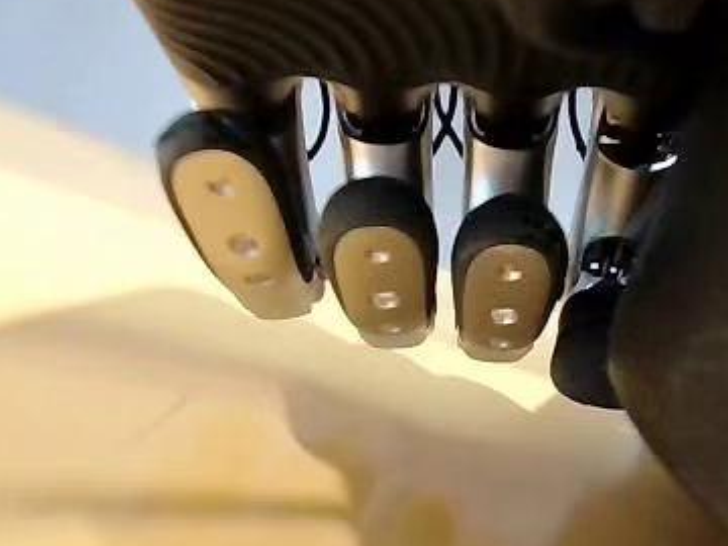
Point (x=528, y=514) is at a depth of 111 mm.
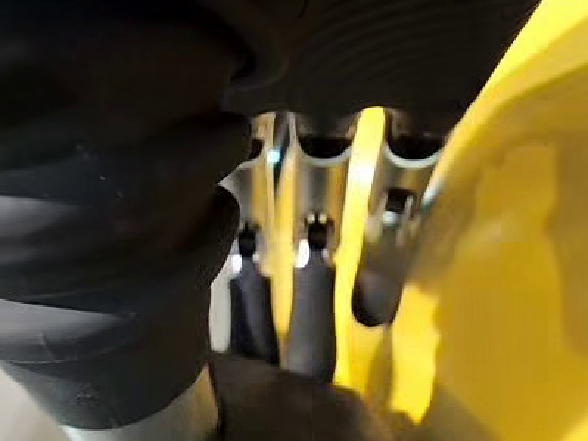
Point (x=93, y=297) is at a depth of 57 mm.
